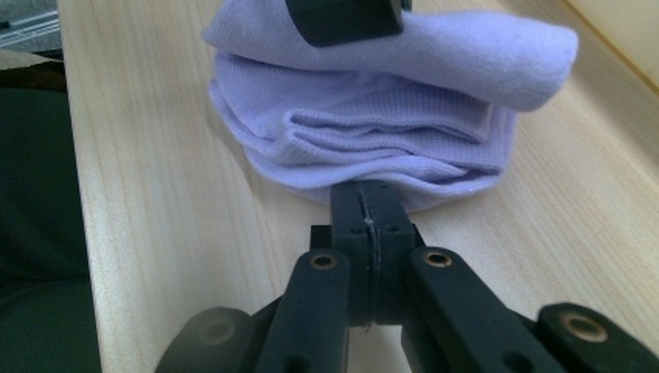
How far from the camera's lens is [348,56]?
3.21 inches

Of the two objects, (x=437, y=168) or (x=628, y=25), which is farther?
(x=628, y=25)

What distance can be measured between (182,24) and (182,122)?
2.14 inches

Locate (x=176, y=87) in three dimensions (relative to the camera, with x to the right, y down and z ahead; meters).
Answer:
(-0.062, -0.040, 0.138)

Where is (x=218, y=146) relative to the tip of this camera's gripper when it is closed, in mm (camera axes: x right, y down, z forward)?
(-50, -21, 14)

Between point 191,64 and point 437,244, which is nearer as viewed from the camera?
point 437,244

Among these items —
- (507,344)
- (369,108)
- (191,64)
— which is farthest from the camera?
(191,64)

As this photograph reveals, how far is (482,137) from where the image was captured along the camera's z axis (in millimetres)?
102

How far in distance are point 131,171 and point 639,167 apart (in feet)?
0.607

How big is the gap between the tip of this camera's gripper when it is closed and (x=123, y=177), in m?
0.083

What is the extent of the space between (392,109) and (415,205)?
3.2 centimetres

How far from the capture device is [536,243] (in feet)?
0.365

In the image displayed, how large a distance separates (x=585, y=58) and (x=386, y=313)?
0.149 metres

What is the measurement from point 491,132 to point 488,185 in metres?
0.016

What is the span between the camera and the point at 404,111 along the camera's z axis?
0.092m

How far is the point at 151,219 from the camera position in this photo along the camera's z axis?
11.4 centimetres

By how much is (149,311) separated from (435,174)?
9.5 centimetres

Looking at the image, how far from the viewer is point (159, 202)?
0.117m

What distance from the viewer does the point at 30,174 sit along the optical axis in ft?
0.656

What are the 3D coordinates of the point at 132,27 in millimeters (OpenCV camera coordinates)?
(-89, -72, 152)

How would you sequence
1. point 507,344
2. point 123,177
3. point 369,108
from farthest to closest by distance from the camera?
point 123,177, point 369,108, point 507,344

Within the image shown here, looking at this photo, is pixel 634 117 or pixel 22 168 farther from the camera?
pixel 22 168

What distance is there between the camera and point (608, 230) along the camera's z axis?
0.370 feet

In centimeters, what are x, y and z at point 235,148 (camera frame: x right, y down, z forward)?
(-3.5, -1.4, 12.6)

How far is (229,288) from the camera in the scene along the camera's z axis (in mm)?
106

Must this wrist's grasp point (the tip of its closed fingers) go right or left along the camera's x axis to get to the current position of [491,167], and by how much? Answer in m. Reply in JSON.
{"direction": "right", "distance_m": 0.041}

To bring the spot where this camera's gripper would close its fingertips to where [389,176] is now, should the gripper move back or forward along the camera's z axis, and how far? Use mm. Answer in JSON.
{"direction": "back", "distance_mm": 21}
